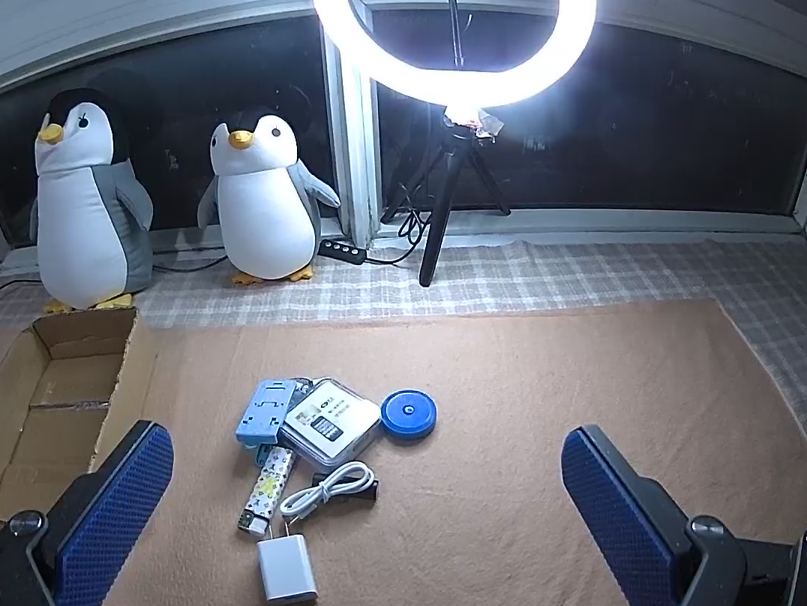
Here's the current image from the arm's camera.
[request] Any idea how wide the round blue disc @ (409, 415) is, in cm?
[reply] 4.8
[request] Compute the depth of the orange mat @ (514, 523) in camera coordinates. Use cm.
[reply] 31.4
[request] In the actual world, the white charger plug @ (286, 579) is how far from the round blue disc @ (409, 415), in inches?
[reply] 7.0
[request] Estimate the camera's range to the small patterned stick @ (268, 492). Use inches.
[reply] 13.4
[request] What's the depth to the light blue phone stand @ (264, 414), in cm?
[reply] 38.0
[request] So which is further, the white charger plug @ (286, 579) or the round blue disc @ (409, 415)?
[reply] round blue disc
